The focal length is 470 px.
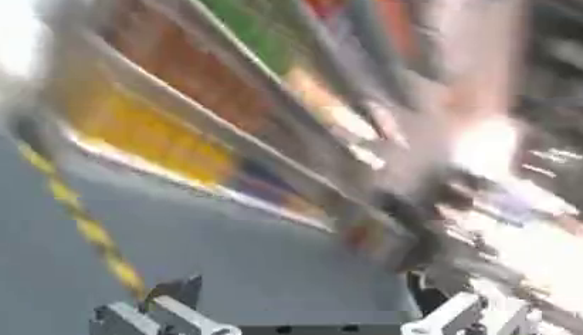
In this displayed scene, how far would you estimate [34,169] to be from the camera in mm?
1530

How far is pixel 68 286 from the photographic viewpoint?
1.10 meters

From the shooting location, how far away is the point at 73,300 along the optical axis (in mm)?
1060

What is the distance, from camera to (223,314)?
1.52 meters

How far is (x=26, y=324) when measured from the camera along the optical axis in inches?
35.13

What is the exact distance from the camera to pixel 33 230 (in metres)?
1.21

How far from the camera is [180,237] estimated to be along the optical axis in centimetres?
188.3

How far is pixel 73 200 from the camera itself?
1.51 metres

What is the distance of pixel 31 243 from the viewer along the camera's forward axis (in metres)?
1.15
